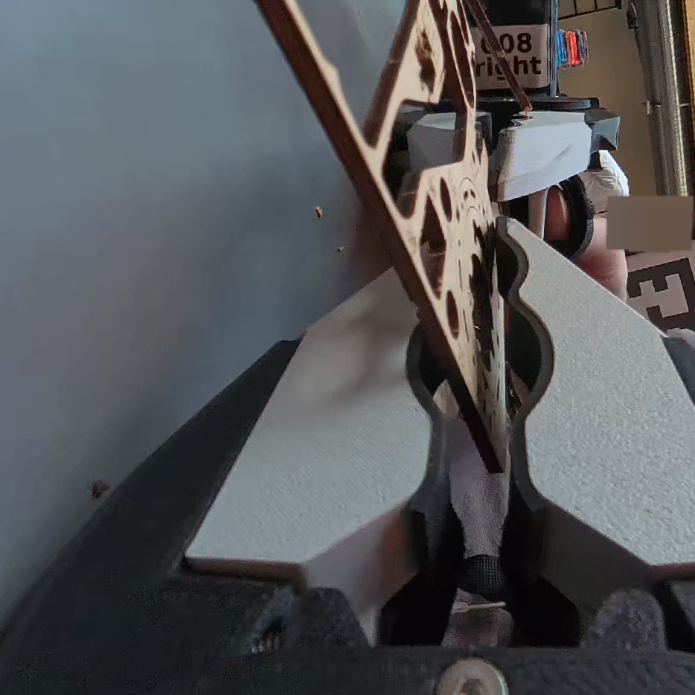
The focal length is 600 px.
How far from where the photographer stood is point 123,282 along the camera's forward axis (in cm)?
10.0

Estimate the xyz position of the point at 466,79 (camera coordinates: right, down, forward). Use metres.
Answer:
(0.029, -0.063, 0.131)

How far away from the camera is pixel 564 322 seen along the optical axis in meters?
0.093

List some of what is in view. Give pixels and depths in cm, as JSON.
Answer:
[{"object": "grey table", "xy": [7, 145], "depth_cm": 8.4}]

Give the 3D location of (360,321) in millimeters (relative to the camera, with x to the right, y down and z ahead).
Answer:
(4, -5, 102)

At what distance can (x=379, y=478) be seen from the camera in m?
0.077

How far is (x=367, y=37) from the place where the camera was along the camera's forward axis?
226 mm

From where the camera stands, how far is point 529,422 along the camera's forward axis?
0.260 ft

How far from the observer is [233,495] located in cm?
7.9

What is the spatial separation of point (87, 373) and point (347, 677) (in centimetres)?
5.6

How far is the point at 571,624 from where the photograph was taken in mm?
184

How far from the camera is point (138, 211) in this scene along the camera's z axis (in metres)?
0.104
